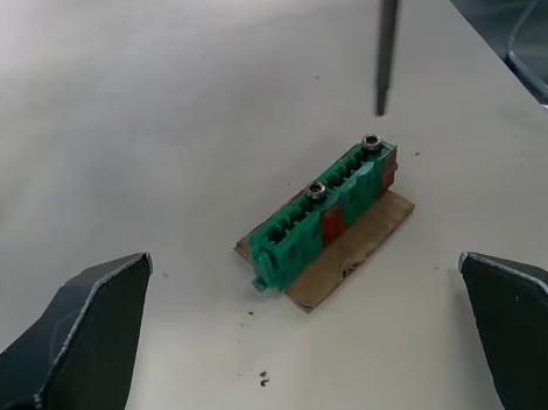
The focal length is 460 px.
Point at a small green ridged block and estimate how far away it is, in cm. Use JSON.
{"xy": [290, 240], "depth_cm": 10.2}
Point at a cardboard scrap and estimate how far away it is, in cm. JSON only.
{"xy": [339, 259], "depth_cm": 11.5}
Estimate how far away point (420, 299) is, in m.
0.11
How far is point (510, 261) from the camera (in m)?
0.09
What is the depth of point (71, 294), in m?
0.07
